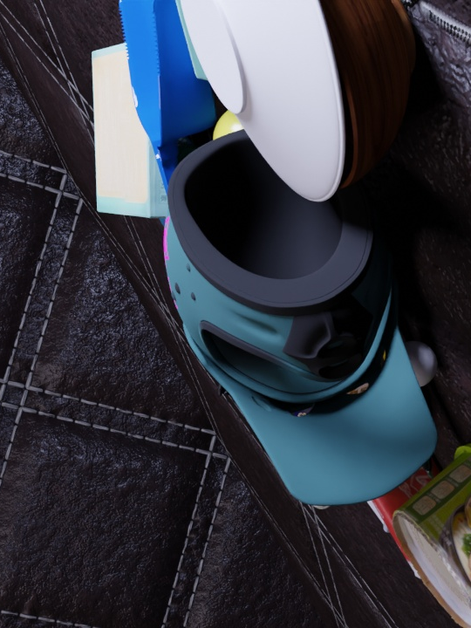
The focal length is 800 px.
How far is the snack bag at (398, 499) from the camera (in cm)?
82.9
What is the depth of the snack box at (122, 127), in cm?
93.0
